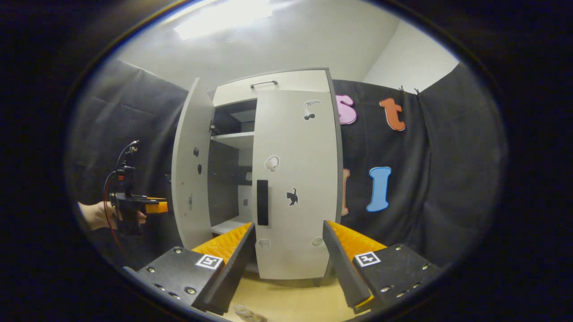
> is the spot at pixel [352, 99] further away than 53 inches from cam
(Y/N)
N
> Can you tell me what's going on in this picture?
A gripper with orange-lined jaws faces a pale cabinet with one door open, while a hand holds another device at the left and colourful letters hang on dark fabric at the right.
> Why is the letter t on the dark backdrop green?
The letter t is actually orange, not green.
> Determine whether the spot at pixel [400, 113] is positioned at a distance of less than 10 inches from the camera. (Y/N)
N
> Looking from the camera, how much further away is the grey cabinet at [287, 84] than the black handle at [262, 202]?
approx. 3.8 inches
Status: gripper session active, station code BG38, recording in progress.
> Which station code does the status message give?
The code is BG38.
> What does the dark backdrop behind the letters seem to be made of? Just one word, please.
Fabric
> Compare the depth of the spot at pixel [320, 64] and the spot at pixel [213, 252]; which is closer to the camera?
the spot at pixel [213, 252]
